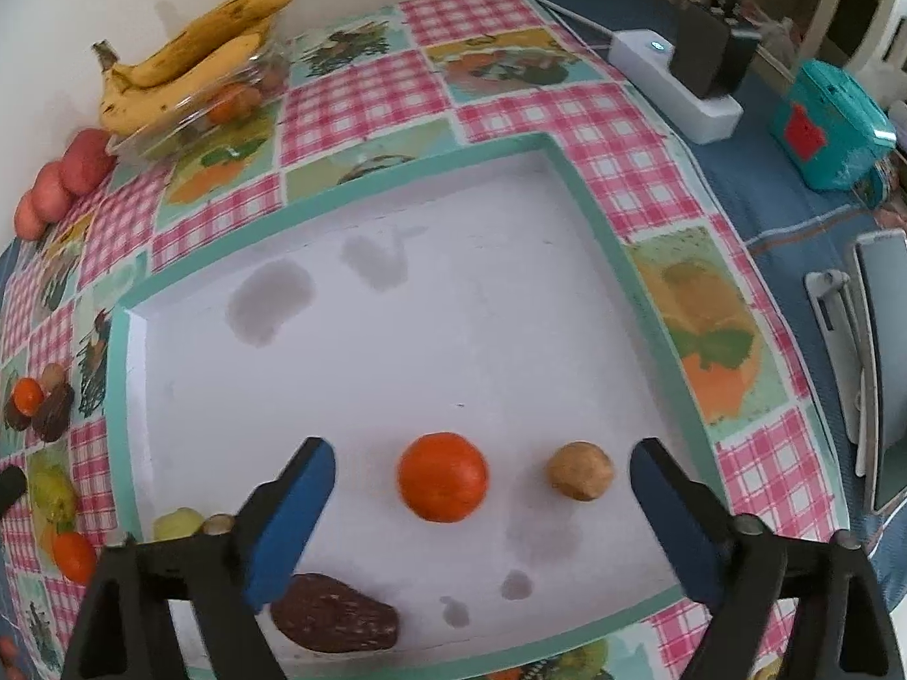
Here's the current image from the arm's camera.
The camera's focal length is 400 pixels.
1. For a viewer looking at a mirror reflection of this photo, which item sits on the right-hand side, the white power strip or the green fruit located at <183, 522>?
The green fruit.
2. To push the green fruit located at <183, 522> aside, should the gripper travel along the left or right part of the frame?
Left.
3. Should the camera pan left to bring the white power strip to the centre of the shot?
No.
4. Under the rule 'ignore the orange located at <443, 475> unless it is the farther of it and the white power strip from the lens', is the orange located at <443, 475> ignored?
Yes.
